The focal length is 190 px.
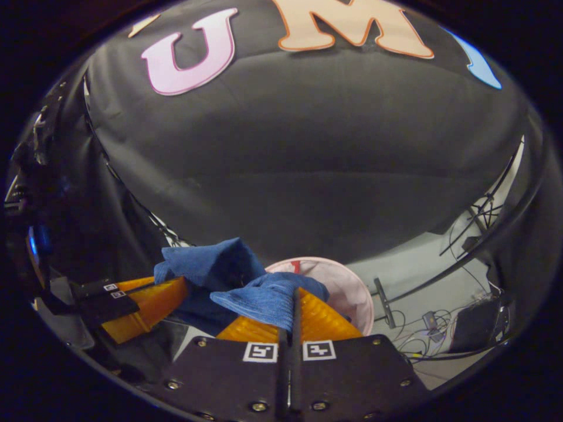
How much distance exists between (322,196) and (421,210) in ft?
1.140

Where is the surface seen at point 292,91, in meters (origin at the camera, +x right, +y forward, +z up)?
(0.019, 0.311, 0.280)

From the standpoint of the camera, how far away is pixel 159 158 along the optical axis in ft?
1.478

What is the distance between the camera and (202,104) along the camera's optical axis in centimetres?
34.6

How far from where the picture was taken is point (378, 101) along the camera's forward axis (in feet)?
0.948

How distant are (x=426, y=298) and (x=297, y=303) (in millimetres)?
1041

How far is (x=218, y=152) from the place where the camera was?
1.437 ft

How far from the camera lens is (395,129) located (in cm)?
32.3

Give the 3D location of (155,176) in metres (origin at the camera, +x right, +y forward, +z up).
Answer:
(-0.413, 0.502, 0.130)

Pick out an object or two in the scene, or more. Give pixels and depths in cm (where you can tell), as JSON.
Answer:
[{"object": "light grey floor", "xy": [427, 264], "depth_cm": 80.8}, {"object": "blue garment", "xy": [239, 281]}, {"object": "pale pink laundry hamper", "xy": [348, 287]}, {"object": "dark box", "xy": [476, 330]}]

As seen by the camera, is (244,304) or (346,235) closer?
(244,304)

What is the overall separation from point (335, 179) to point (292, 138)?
159 millimetres

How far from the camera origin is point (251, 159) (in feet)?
1.449

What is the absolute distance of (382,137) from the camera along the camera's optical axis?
0.345 metres

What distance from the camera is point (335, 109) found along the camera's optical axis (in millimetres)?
327

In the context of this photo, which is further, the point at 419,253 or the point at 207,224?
the point at 419,253

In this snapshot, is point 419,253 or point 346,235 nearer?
point 346,235

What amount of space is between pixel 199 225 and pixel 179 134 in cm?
40.5
